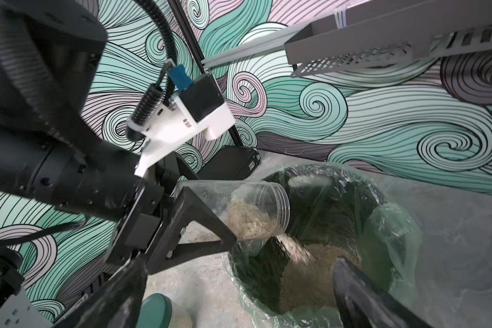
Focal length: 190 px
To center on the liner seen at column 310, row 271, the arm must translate right.
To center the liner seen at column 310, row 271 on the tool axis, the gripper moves 0.151 meters right and 0.272 meters down.
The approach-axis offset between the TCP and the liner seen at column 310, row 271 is 0.185 meters.
